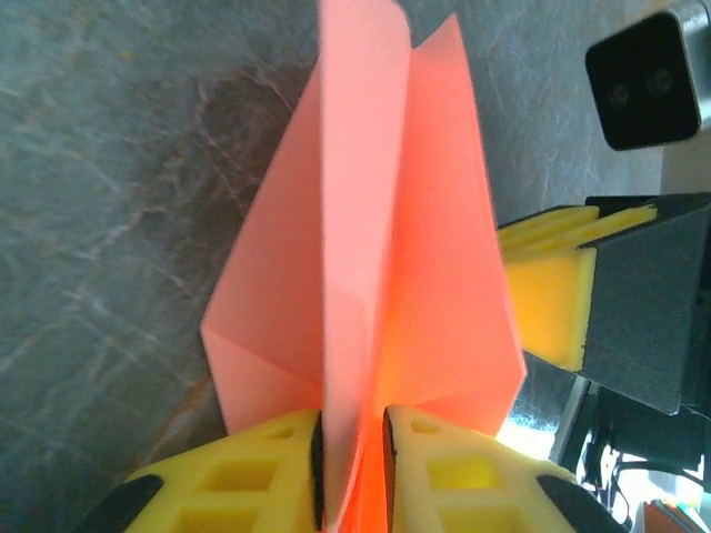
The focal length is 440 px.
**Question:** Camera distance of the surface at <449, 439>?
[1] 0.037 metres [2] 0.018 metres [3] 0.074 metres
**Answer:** 3

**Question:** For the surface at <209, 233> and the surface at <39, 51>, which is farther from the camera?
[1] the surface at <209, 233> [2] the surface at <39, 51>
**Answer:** 1

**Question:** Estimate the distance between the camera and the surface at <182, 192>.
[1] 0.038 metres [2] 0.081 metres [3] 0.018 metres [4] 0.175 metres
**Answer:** 2

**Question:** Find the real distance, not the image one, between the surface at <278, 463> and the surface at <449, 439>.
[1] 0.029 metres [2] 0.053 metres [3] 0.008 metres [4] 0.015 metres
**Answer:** 1

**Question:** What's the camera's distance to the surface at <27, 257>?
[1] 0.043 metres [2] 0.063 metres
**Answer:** 2

